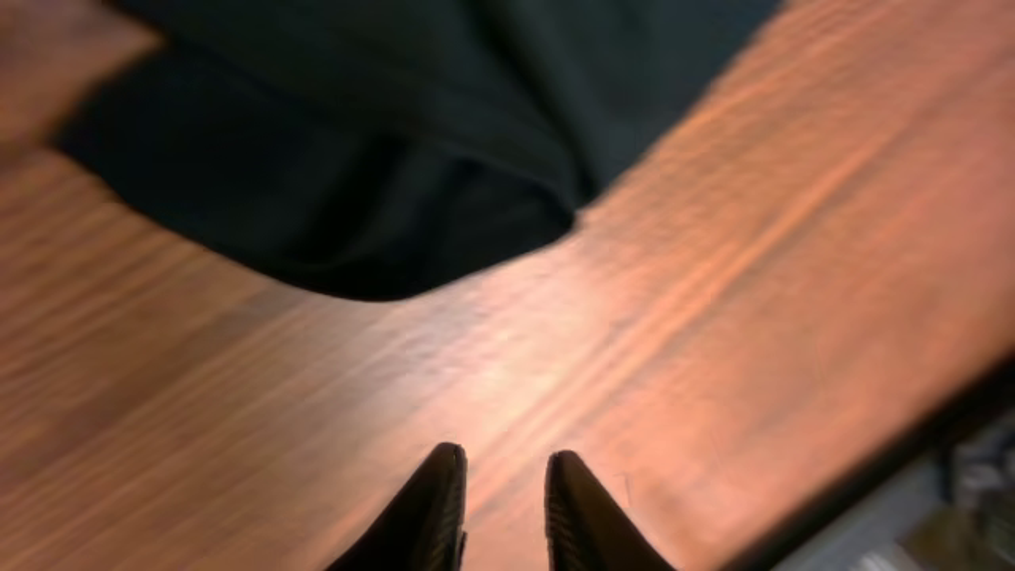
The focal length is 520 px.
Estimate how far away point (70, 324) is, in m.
0.14
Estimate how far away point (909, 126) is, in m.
0.21
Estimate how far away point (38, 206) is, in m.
0.12
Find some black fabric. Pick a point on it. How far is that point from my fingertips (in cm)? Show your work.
Where the fingertips would meet: pixel (503, 469), depth: about 9.5 cm
Black fabric: pixel (375, 141), depth: about 14.2 cm
Forward = object depth - fingertip depth = 14.2 - 9.5 = 4.7 cm
Right of the fingertips: about -3.6 cm
Down from the fingertips: about -7.4 cm
Straight-line distance = sqrt(forward^2 + right^2 + down^2) = sqrt(4.7^2 + (-3.6)^2 + (-7.4)^2) = 9.5 cm
